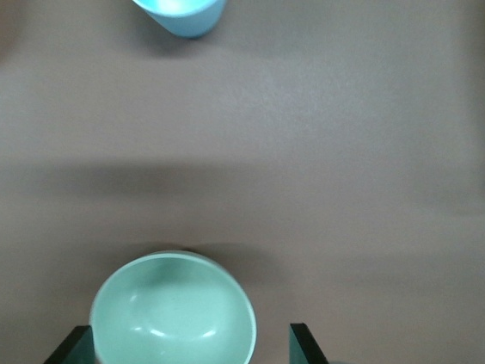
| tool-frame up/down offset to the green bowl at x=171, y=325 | 70 millimetres down |
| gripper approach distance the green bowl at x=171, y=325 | 146 millimetres |
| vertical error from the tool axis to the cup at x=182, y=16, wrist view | 172 millimetres up |
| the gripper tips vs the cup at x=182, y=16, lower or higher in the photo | lower |
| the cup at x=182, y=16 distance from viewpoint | 204 millimetres |
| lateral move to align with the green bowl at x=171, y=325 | 29 millimetres left |
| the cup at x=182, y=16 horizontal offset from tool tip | 8 millimetres left |
